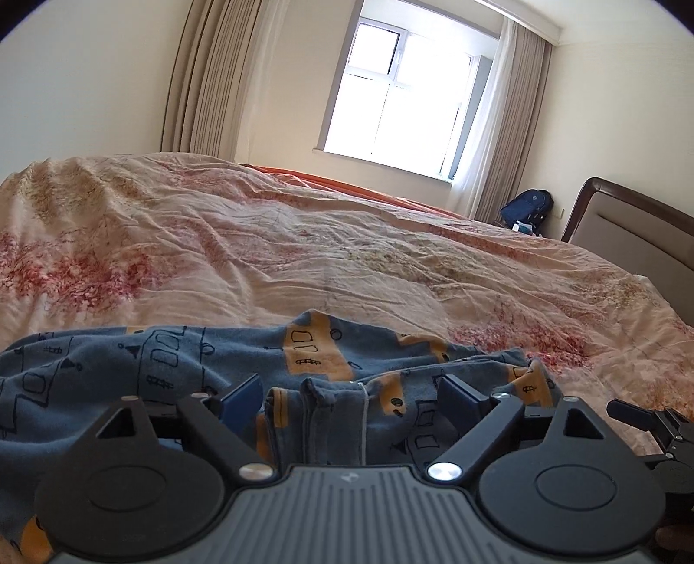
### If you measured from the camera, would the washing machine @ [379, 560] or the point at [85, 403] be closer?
no washing machine in view

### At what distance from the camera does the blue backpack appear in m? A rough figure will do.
2.2

